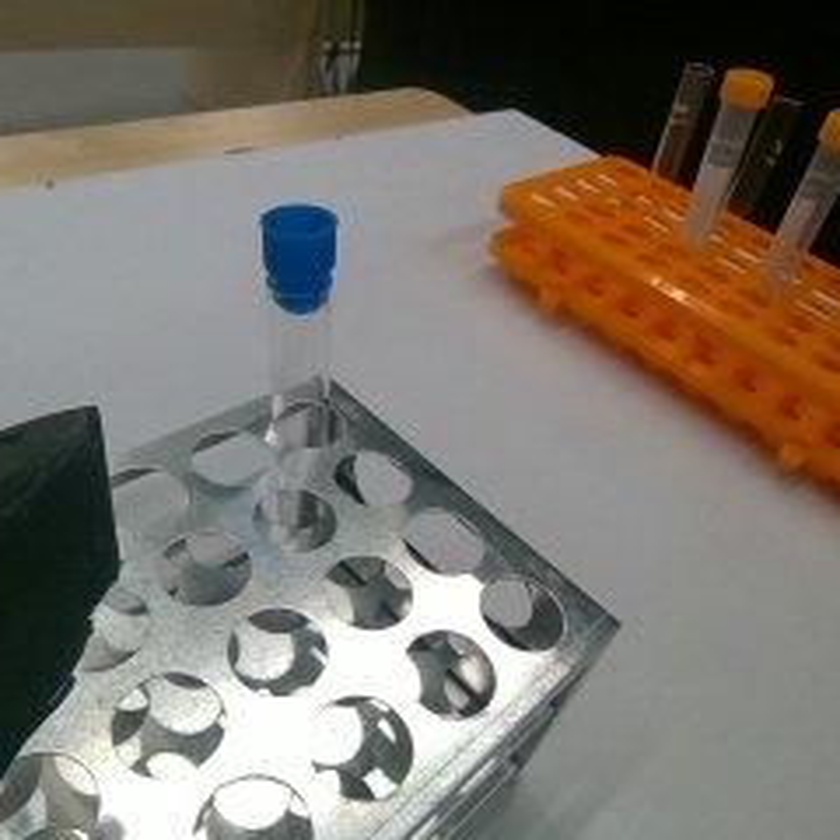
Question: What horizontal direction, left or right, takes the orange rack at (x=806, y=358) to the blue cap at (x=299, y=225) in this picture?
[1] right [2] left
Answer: 2

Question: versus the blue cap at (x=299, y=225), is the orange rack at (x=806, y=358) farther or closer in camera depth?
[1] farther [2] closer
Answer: 1

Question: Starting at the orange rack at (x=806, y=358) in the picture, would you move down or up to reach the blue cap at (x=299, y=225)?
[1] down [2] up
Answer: 2

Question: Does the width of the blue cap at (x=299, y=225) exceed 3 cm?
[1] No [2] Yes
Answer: 1

